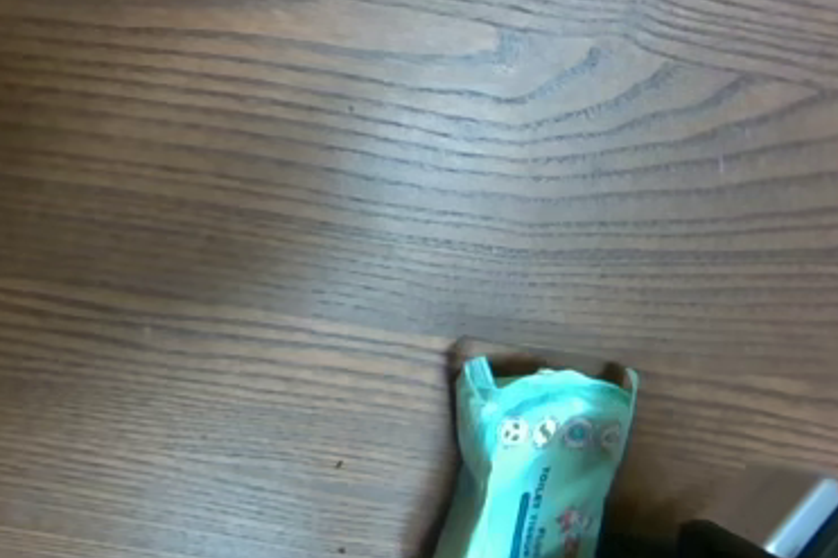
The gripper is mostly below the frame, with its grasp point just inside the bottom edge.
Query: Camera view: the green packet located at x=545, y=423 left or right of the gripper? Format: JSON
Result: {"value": "right"}
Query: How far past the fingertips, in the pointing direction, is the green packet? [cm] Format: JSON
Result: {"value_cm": 16.4}
